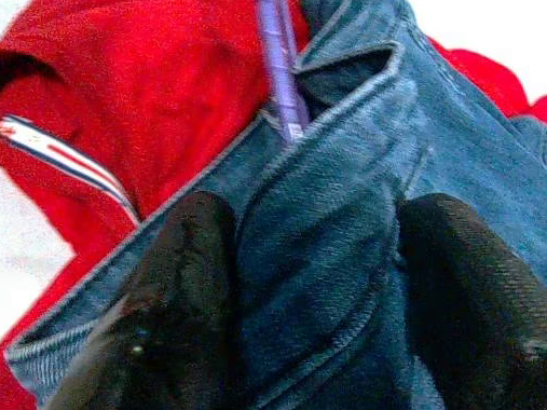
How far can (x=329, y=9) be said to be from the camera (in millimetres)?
205

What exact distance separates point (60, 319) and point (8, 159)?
5.7 centimetres

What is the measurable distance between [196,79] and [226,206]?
0.362 ft

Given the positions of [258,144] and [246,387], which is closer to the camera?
[246,387]

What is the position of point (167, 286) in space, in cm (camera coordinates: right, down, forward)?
(-1.5, 1.1, 6.3)

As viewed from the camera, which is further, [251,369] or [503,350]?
[251,369]

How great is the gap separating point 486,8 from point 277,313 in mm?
458

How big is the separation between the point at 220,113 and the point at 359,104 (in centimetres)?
11.4

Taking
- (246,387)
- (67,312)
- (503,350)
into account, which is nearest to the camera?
(503,350)

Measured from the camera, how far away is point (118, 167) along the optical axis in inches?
6.17

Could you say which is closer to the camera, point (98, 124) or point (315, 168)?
point (315, 168)

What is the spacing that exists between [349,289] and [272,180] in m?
0.025

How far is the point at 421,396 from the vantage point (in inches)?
3.54

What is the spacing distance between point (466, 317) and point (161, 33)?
156 millimetres

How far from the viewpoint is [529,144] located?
287 millimetres

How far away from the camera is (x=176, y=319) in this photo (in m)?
0.062

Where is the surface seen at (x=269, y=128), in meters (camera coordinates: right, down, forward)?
(-0.002, -0.033, 0.186)

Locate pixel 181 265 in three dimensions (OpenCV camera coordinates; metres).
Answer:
(-0.014, 0.009, 0.067)

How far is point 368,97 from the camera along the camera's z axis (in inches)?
3.04

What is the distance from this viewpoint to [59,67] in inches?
5.72

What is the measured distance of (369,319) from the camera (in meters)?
0.084

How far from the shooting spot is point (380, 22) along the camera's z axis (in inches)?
8.12

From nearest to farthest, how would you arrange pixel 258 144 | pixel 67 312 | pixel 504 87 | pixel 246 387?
1. pixel 246 387
2. pixel 67 312
3. pixel 258 144
4. pixel 504 87
